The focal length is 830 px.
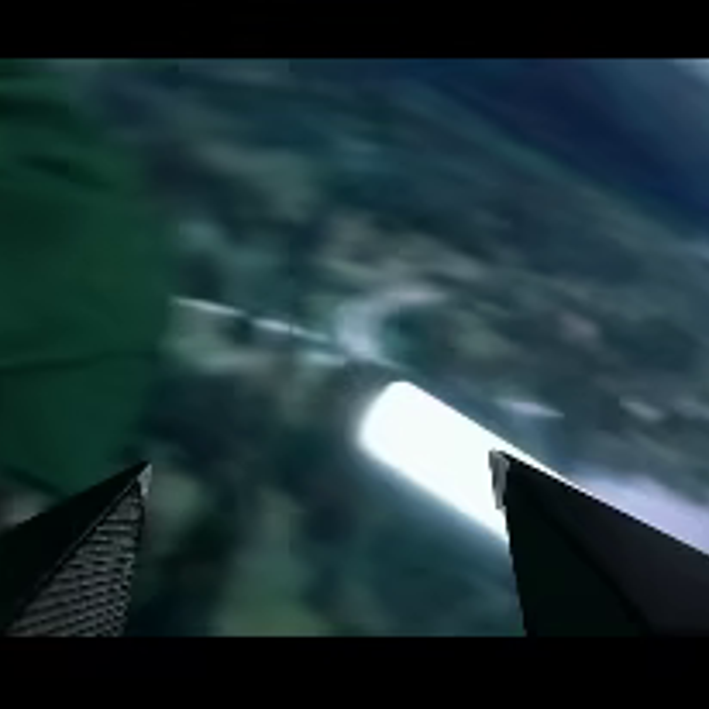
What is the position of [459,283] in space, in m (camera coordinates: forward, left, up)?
(0.417, -0.052, 0.035)

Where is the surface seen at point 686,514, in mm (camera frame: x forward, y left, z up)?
(426, -168, -81)

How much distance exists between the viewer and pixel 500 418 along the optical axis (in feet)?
1.333

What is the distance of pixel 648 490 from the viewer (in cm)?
42.3

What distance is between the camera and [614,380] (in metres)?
0.430

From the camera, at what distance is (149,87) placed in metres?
0.393

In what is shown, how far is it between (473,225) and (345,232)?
0.069 metres

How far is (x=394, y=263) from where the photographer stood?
0.409 m

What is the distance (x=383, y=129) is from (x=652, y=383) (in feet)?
0.628

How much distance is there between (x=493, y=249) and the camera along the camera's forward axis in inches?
16.84

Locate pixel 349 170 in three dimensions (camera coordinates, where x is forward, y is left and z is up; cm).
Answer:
(41.3, 0.3, 9.2)

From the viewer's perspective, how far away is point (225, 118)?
40.1cm

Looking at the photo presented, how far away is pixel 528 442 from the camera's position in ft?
1.340

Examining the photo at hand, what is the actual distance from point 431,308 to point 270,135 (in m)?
0.116

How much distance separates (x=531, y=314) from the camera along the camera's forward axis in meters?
0.424

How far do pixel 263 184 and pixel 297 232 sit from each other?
2.9cm

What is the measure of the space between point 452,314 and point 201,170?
5.52 inches

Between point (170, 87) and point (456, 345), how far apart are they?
0.187 metres
